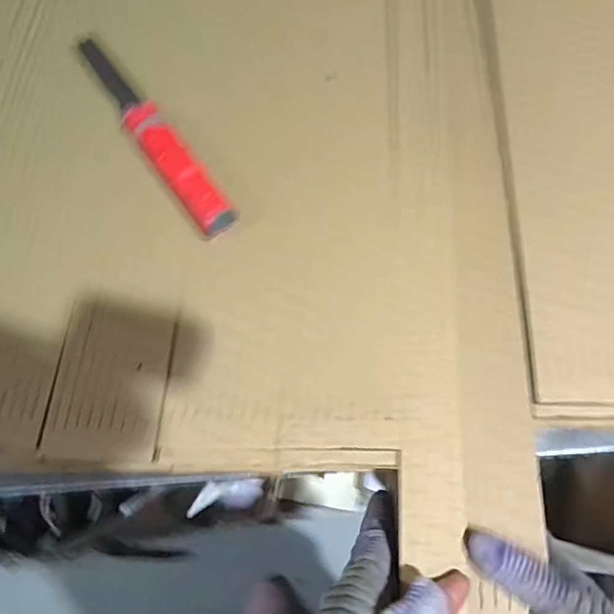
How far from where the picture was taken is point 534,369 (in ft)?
1.081

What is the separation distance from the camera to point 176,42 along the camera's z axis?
46.8cm

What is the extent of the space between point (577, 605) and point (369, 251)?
0.823ft

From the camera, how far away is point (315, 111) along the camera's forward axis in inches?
16.91

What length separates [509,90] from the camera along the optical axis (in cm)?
42.3

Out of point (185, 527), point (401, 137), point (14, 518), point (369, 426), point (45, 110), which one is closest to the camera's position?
point (369, 426)

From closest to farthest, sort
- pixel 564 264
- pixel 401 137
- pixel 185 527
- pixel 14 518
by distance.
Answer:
pixel 564 264
pixel 401 137
pixel 14 518
pixel 185 527

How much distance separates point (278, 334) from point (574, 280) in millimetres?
222

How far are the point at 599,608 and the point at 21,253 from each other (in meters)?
0.512

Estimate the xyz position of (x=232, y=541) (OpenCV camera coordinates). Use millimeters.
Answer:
(-207, 655, 1353)

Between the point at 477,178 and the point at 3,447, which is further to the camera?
the point at 477,178

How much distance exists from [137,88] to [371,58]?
0.211 metres

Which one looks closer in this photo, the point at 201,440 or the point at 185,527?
the point at 201,440

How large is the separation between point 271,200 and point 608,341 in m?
0.266

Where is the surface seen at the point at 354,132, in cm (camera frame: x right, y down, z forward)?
(4.1, -14.7, 41.5)

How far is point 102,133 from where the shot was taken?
0.517m

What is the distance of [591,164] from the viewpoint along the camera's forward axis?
0.399 m

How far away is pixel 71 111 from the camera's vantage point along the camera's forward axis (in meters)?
0.476

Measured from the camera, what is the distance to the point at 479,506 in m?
0.298

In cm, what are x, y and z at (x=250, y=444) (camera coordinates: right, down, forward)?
(-3.7, 9.1, 32.0)

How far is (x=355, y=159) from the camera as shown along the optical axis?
0.402 m

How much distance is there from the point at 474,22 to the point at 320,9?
5.78 inches

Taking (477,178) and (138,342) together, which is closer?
(138,342)
